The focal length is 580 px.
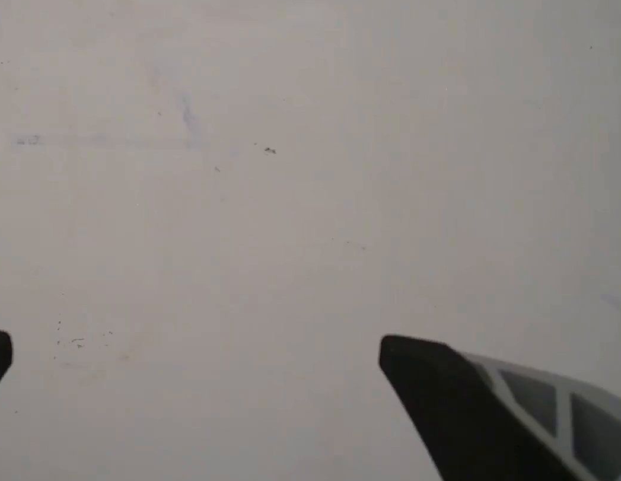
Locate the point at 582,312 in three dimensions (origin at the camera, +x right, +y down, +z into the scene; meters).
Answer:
(0.100, 0.027, 0.222)

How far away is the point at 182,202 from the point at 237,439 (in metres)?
0.107

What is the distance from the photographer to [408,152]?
21.4cm

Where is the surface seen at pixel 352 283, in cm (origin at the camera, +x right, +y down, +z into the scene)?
(1.7, 1.7, 22.9)

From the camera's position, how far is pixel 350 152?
21.6 cm

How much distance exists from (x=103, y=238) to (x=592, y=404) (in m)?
0.198

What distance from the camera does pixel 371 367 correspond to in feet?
0.779

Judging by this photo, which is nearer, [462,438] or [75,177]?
[462,438]

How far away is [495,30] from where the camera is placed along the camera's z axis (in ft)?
0.657

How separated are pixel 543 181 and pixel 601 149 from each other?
2.2 centimetres

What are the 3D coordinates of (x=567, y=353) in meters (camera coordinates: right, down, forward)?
(0.096, 0.042, 0.227)

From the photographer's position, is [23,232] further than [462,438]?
Yes

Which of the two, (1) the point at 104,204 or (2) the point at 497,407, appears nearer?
(2) the point at 497,407

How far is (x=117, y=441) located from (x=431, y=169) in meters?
0.185

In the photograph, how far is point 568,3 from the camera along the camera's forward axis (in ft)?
0.641

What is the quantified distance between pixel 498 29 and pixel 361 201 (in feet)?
0.250

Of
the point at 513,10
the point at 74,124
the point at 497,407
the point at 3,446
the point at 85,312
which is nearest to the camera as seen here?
the point at 497,407

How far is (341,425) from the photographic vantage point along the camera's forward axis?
0.805ft

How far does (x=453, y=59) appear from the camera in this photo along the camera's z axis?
0.204m

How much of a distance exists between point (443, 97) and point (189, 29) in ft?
0.318

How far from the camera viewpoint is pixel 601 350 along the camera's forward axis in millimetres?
225

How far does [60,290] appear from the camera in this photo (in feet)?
0.806

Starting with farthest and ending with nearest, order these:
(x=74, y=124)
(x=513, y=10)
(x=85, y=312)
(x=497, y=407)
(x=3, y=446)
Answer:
(x=3, y=446) → (x=85, y=312) → (x=74, y=124) → (x=513, y=10) → (x=497, y=407)
